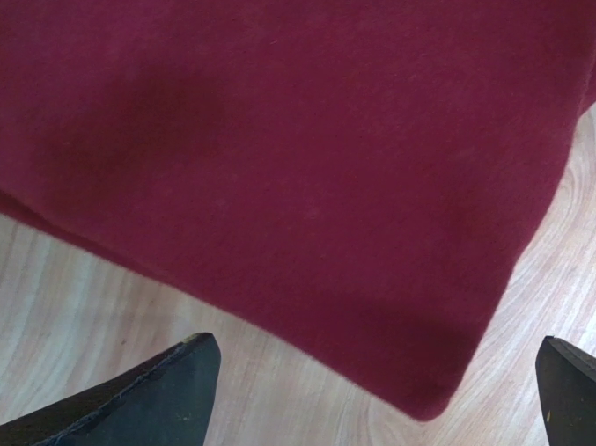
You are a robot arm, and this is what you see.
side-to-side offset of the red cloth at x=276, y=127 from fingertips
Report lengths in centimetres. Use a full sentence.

Centering the tool tip on the red cloth at x=276, y=127 calls for a sideways translation of 2.2 centimetres to the left.

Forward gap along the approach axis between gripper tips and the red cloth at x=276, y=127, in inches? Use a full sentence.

The fingertips would come level with the red cloth at x=276, y=127 after a forward move of 0.9 inches.

